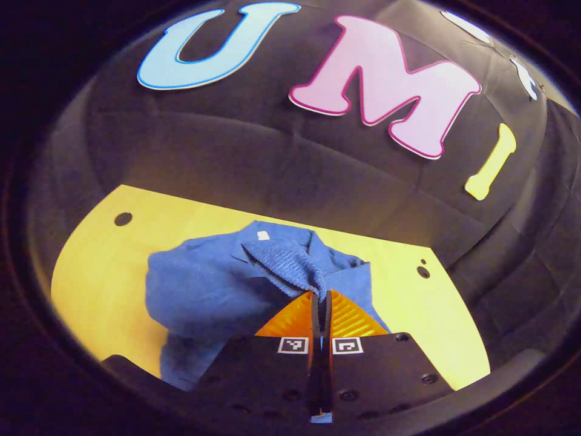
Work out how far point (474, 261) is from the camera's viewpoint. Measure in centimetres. Looks like 55.9 centimetres.
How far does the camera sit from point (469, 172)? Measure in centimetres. The depth is 33.9 centimetres.
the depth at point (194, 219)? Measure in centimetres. About 44.6 centimetres from the camera.
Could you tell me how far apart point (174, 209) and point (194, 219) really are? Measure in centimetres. About 7.6 centimetres.
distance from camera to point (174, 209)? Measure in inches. I'd estimate 17.9 inches.
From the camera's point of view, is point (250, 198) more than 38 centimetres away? yes
